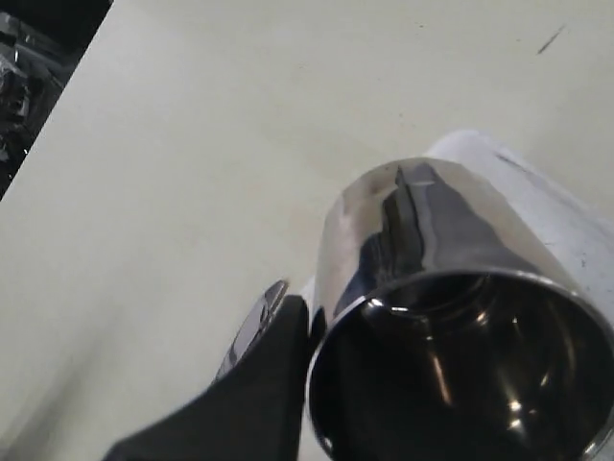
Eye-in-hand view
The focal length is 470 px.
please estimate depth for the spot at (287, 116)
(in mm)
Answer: About 419 mm
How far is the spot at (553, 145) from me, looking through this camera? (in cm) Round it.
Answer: About 29 cm
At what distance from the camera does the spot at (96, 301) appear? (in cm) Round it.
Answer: About 51 cm
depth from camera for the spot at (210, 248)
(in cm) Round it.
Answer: About 43 cm
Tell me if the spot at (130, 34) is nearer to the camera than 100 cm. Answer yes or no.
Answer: Yes
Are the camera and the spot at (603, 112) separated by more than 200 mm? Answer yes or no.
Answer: Yes
